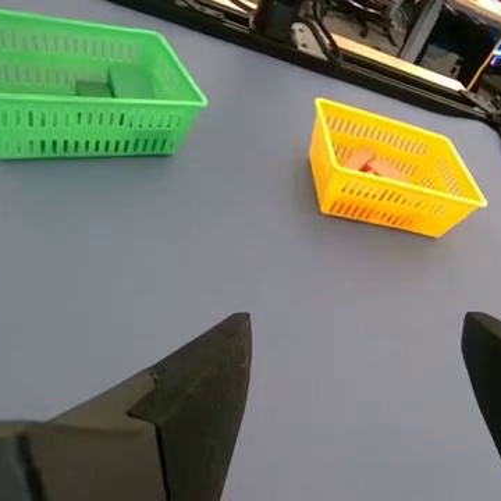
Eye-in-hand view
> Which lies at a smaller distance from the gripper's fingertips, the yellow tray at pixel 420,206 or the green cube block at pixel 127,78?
The yellow tray
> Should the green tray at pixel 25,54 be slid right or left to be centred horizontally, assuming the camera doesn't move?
Right
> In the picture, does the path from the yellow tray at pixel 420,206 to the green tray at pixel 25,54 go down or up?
Up
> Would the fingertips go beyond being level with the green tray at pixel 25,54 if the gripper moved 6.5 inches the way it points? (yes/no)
No
